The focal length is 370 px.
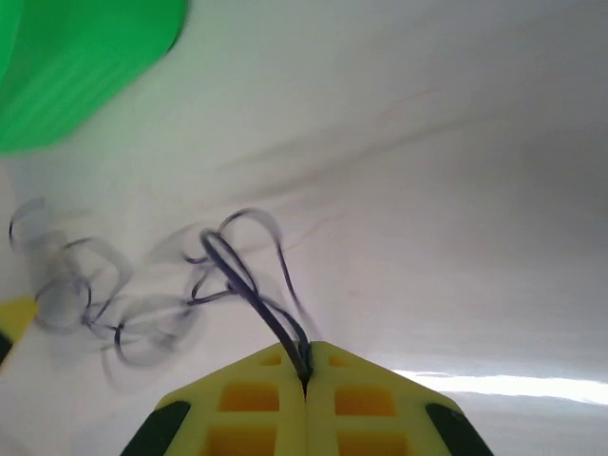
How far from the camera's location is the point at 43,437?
1.348 ft

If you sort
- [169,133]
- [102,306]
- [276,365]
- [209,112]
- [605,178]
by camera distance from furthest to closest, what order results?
[102,306] → [169,133] → [209,112] → [605,178] → [276,365]

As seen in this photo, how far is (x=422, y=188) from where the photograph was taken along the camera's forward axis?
0.143 meters

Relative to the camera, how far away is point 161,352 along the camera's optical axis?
257mm

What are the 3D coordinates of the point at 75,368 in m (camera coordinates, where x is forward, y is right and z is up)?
(0.338, -0.207, -0.128)

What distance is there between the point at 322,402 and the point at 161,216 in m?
0.198

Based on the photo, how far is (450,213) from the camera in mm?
138

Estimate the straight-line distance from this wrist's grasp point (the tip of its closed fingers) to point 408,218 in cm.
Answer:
7.7

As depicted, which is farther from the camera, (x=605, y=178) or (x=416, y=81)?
(x=416, y=81)

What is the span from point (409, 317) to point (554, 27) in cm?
11.1

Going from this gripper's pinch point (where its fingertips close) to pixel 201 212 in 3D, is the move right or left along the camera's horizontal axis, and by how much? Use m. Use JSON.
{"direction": "left", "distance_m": 0.059}

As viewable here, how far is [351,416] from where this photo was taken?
2.38 inches

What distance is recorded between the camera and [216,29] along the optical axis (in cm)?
18.8

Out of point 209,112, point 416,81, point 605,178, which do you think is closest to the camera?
point 605,178

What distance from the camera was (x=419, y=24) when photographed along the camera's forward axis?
5.31 inches

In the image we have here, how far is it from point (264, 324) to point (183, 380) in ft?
0.300

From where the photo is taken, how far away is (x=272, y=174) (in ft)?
0.597

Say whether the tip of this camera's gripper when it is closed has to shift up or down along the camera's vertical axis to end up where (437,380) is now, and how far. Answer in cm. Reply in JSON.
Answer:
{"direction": "down", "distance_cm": 2.8}

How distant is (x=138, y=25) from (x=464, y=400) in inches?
8.53

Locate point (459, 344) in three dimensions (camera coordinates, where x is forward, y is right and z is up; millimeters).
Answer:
(143, 61, -45)

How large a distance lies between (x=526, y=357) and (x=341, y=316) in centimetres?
7.4

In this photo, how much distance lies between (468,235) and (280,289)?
94 mm

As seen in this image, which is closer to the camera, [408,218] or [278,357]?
[278,357]

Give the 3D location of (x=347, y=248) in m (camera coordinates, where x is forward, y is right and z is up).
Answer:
(0.165, 0.020, -0.009)

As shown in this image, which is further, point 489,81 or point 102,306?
point 102,306

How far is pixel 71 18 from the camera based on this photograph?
0.468ft

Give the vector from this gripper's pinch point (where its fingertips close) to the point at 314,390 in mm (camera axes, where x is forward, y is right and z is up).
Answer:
(-26, 1, 4)
